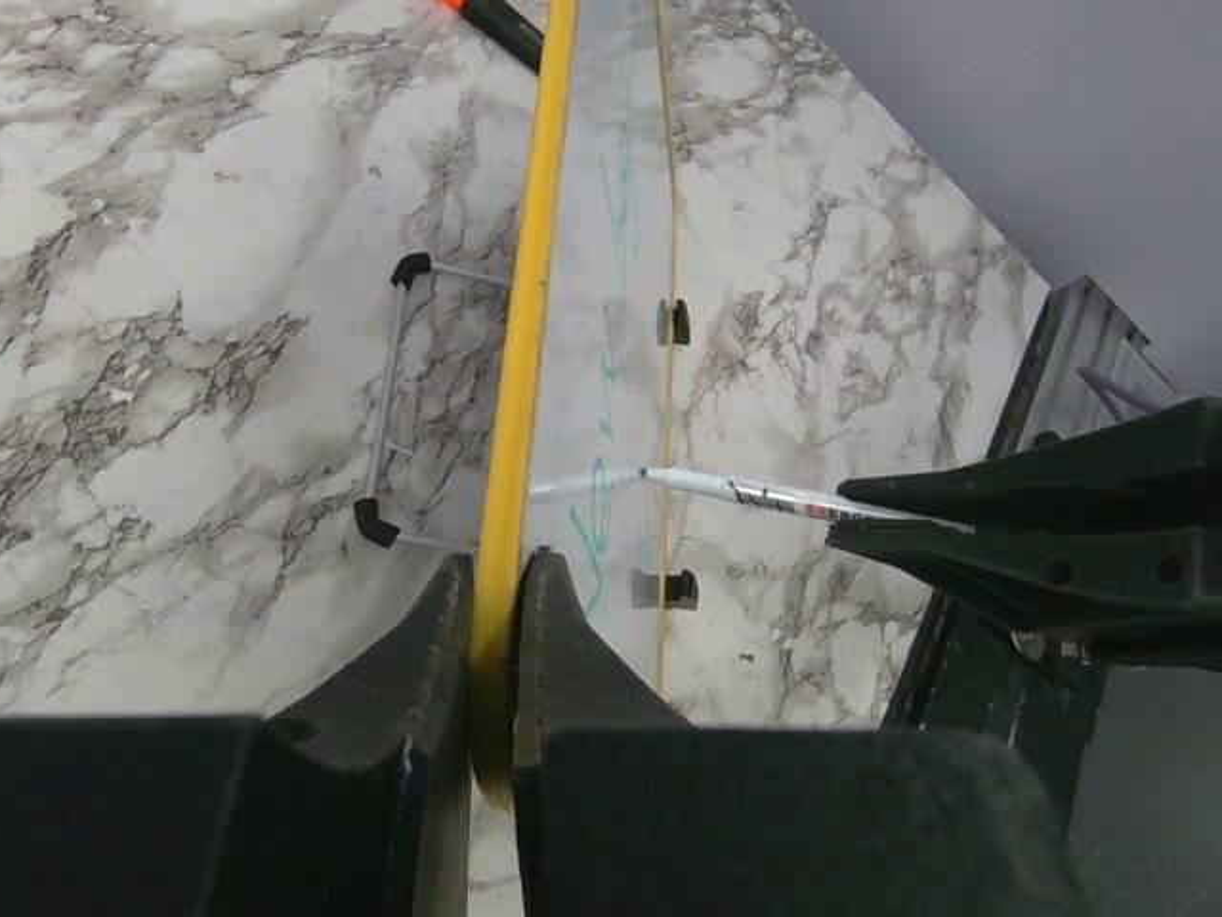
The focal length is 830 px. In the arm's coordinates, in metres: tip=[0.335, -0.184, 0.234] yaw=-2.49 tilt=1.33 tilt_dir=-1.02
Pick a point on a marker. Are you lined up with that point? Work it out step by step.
Marker: pixel (789, 501)
Spot straight below the gripper: (298, 727)
Error right in the picture ≈ 0.149 m
Error up in the picture ≈ 0.074 m
Picture right, in the arm's axes = (cos(yaw), sin(yaw)) = (cos(-2.49), sin(-2.49)) = (-0.795, -0.606)
Picture up, in the arm's axes = (-sin(yaw), cos(yaw)) = (0.606, -0.795)
Move = error right × picture right + error up × picture up = 0.149 × (-0.795, -0.606) + 0.074 × (0.606, -0.795) = (-0.074, -0.149) m
New position = tip + move = (0.335, -0.184) + (-0.074, -0.149) = (0.261, -0.333) m
Distance to move = √((-0.074)² + (-0.149)²) = 0.166 m
Lined up (within 0.02 m)? 0.166 ≥ 0.02, so no
